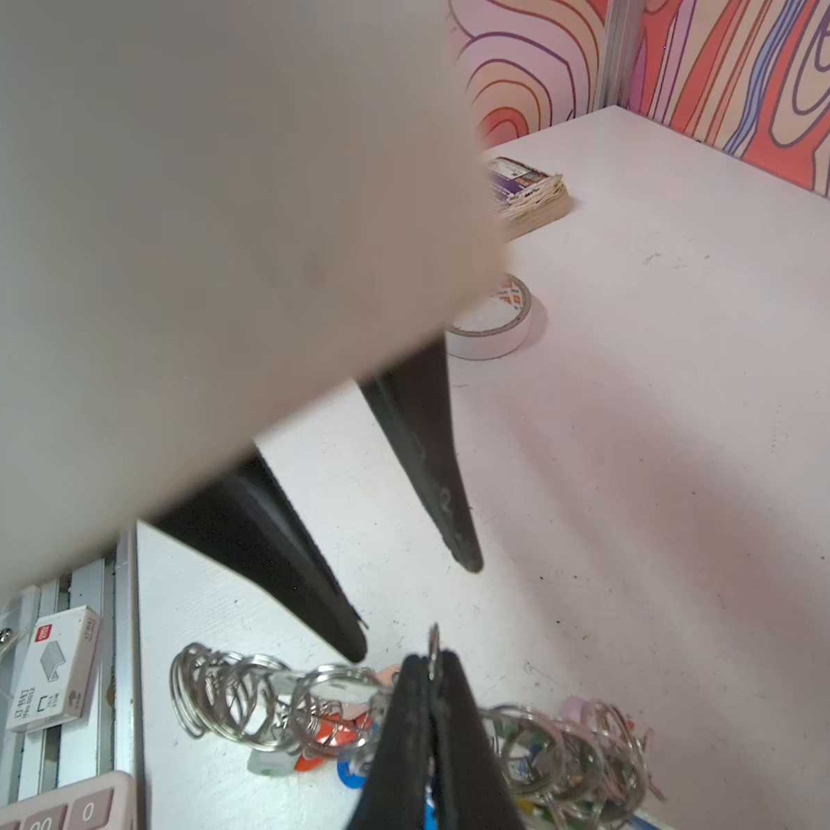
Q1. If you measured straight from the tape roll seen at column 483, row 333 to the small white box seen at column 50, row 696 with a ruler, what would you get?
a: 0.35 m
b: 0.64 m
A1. a

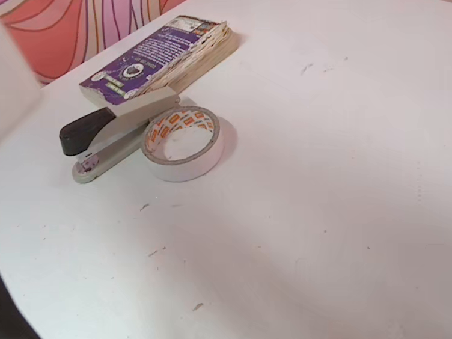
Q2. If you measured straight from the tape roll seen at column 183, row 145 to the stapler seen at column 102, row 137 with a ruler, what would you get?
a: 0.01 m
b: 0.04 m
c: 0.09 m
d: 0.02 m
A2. c

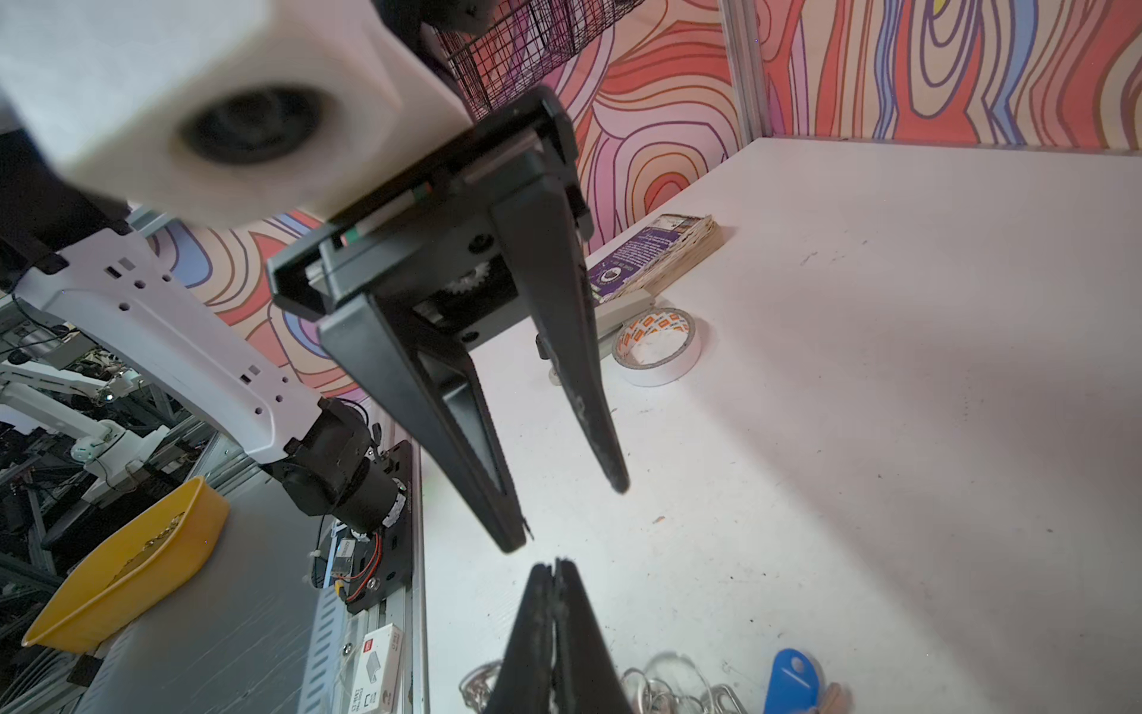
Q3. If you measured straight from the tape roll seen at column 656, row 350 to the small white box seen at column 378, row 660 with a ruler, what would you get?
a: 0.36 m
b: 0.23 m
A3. a

